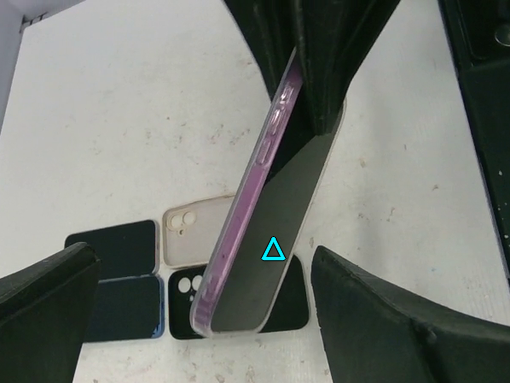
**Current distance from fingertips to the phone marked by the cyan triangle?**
The fingertips are 55 mm from the phone marked by the cyan triangle.

